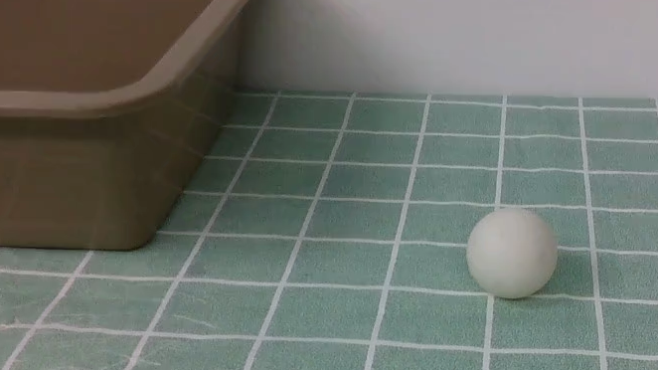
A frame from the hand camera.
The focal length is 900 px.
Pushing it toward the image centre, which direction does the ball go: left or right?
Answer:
Left.
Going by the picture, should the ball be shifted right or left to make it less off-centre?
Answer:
Left.
